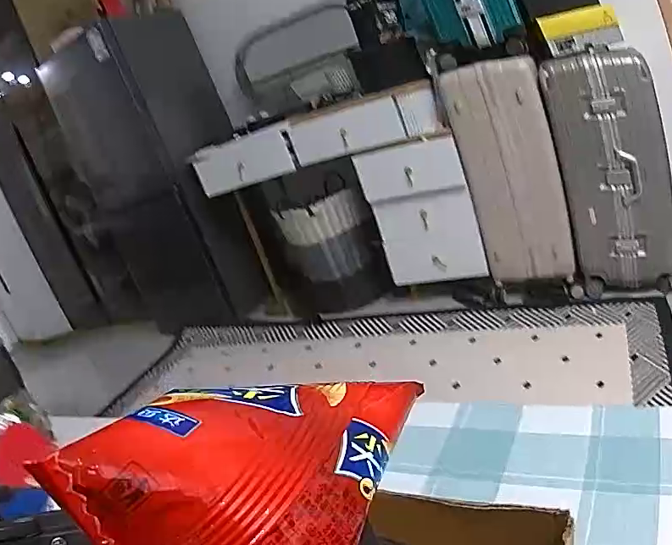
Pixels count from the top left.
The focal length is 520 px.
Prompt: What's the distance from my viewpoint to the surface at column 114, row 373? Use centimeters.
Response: 221 cm or so.

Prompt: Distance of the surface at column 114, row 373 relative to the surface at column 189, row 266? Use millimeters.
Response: The distance is about 621 mm.

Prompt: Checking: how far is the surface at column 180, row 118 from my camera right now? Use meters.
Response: I'd say 2.07 m.

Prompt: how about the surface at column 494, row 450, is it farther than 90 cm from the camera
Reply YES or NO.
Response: NO

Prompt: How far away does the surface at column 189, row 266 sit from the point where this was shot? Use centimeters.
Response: It's roughly 219 cm from the lens.

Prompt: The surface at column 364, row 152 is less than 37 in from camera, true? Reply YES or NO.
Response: NO

